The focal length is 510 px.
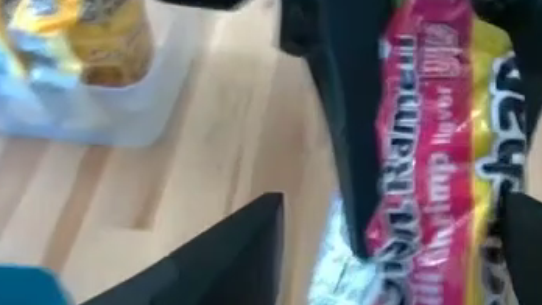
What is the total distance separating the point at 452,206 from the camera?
0.335 ft

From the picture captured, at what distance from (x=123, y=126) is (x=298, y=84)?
0.441 feet

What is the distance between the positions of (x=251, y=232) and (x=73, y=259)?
26.8 cm

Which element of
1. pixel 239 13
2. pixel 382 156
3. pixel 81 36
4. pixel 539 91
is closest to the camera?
pixel 382 156

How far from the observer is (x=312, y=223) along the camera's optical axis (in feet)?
1.074

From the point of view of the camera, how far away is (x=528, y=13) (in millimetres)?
132

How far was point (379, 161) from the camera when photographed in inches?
4.55

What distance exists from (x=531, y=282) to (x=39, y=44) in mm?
301

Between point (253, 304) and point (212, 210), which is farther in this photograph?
point (212, 210)

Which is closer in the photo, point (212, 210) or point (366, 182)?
point (366, 182)

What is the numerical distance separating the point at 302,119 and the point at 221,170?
0.240ft

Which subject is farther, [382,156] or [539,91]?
[539,91]

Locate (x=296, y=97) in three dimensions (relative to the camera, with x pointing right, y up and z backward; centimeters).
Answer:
(2.1, 4.4, -39.8)

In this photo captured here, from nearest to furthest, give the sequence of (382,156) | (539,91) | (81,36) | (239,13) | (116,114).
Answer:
(382,156), (539,91), (81,36), (116,114), (239,13)

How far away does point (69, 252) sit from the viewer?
1.070ft

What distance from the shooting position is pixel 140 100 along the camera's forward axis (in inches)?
13.41

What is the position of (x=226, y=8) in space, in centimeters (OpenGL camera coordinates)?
(-1.5, 5.2, -18.4)

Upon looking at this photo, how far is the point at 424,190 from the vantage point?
105mm

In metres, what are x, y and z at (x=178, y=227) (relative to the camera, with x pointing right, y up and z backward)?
(-0.056, -0.047, -0.332)

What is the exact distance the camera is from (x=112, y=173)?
36.2 cm

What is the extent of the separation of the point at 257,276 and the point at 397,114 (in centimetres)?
5.0

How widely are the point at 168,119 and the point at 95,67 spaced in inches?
2.77

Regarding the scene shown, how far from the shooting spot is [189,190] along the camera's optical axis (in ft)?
1.145
